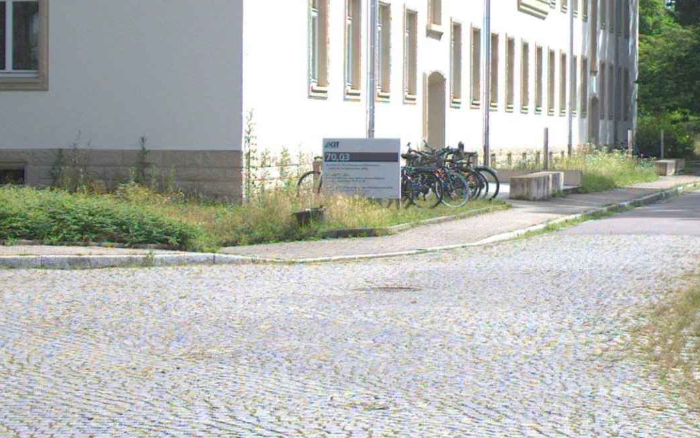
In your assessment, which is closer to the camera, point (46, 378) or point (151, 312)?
point (46, 378)

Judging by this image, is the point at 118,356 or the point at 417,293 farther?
the point at 417,293

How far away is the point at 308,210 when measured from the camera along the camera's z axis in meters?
34.6

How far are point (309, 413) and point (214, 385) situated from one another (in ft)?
4.70

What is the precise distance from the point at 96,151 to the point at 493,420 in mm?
27252

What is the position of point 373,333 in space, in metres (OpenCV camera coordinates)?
(0.18, 0.83, 16.91)

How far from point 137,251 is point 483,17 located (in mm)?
31750

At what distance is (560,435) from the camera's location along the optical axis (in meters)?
11.3

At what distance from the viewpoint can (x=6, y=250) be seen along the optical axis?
1047 inches

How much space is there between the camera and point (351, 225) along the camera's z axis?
3363cm

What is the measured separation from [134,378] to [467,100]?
42823 millimetres

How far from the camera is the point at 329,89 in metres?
42.6

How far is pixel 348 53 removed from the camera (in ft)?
144

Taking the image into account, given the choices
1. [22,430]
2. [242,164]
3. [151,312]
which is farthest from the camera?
[242,164]

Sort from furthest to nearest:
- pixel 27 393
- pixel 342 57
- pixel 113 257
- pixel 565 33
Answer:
pixel 565 33, pixel 342 57, pixel 113 257, pixel 27 393

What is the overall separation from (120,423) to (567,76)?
206 feet

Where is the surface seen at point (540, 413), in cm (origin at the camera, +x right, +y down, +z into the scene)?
(102, 104, 1226)

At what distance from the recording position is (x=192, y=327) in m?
17.2

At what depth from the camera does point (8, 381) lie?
13552mm

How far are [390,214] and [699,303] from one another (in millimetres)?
14536

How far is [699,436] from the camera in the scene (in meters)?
11.5

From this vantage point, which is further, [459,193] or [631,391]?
[459,193]

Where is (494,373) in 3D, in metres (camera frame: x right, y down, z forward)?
(0.91, 0.96, 14.28)
